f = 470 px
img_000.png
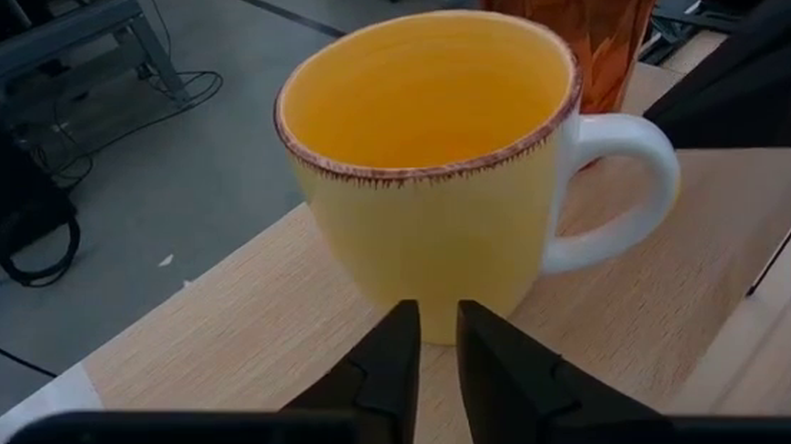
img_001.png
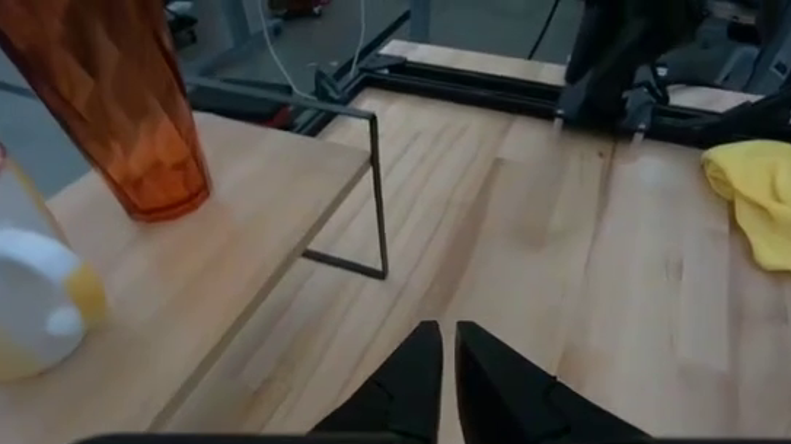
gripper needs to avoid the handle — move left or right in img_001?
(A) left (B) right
B
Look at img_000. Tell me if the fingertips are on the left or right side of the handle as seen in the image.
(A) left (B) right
A
